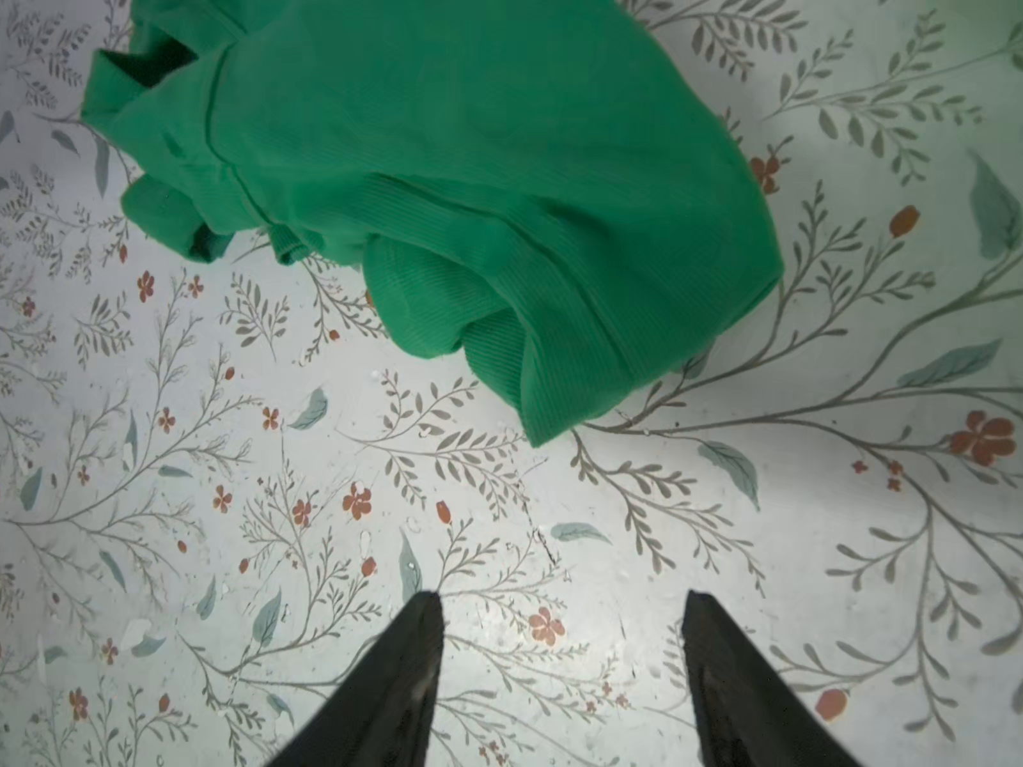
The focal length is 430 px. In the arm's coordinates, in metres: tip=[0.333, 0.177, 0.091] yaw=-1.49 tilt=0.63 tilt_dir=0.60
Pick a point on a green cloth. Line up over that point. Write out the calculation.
Green cloth: at (488, 150)
Going straight down, the gripper lands at: (626, 527)
Offset right in the image ≈ -0.030 m
Offset up in the image ≈ 0.117 m
Image right, in the arm's axes = (cos(yaw), sin(yaw)) = (cos(-1.49), sin(-1.49)) = (0.081, -0.997)
Image up, in the arm's axes = (-sin(yaw), cos(yaw)) = (0.997, 0.081)
Move = offset right × image right + offset up × image up = -0.030 × (0.081, -0.997) + 0.117 × (0.997, 0.081) = (0.114, 0.039) m
Target = tip + move = (0.333, 0.177) + (0.114, 0.039) = (0.447, 0.216) m
Distance to move = √(0.114² + 0.039²) = 0.120 m
Lined up before moving (within 0.02 m)? 0.120 ≥ 0.02, so no
